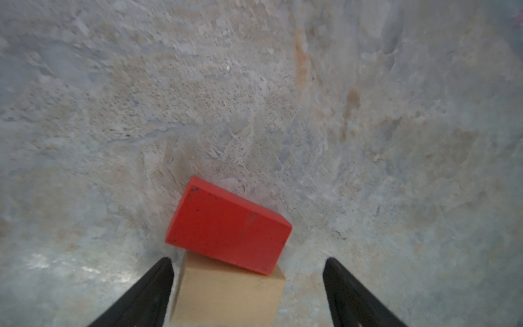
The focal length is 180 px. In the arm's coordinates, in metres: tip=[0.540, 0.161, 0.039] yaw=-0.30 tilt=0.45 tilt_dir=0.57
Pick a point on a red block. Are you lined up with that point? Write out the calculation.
Red block: pixel (220, 226)
Where the gripper would land: (248, 260)
Gap right in the image ≈ -0.015 m
Gap up in the image ≈ 0.021 m
Image right, in the arm's axes = (cos(yaw), sin(yaw)) = (cos(-0.30), sin(-0.30)) = (0.955, -0.296)
Image up, in the arm's axes = (-sin(yaw), cos(yaw)) = (0.296, 0.955)
Move = gap right · image right + gap up · image up = -0.015 · (0.955, -0.296) + 0.021 · (0.296, 0.955) = (-0.008, 0.024) m
New position = tip + move = (0.540, 0.161) + (-0.008, 0.024) = (0.532, 0.185) m
Distance to move = √((-0.008)² + 0.024²) = 0.025 m
Lined up (within 0.02 m)? 0.025 ≥ 0.02, so no
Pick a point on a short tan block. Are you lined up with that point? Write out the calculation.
Short tan block: pixel (224, 294)
Where the gripper would land: (248, 260)
Gap right in the image ≈ -0.013 m
Gap up in the image ≈ -0.018 m
Image right, in the arm's axes = (cos(yaw), sin(yaw)) = (cos(-0.30), sin(-0.30)) = (0.955, -0.296)
Image up, in the arm's axes = (-sin(yaw), cos(yaw)) = (0.296, 0.955)
Move = gap right · image right + gap up · image up = -0.013 · (0.955, -0.296) + (-0.018) · (0.296, 0.955) = (-0.018, -0.013) m
New position = tip + move = (0.540, 0.161) + (-0.018, -0.013) = (0.522, 0.148) m
Distance to move = √((-0.018)² + (-0.013)²) = 0.022 m
Lined up (within 0.02 m)? 0.022 ≥ 0.02, so no
